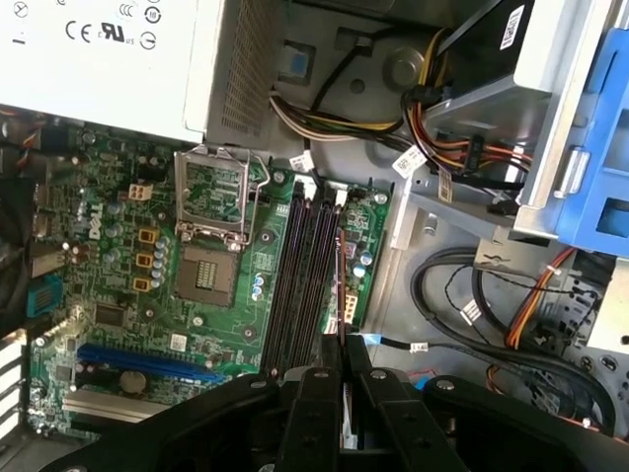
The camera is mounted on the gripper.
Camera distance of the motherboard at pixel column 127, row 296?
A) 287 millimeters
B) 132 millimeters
A
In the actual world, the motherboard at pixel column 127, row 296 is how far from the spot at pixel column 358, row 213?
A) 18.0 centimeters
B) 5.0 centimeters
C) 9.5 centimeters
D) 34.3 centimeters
A
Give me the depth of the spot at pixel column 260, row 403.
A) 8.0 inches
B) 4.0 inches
B
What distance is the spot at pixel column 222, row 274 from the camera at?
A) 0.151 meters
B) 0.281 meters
B
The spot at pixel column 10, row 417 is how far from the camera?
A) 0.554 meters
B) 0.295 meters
B
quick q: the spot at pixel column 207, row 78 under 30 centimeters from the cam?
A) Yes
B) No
A
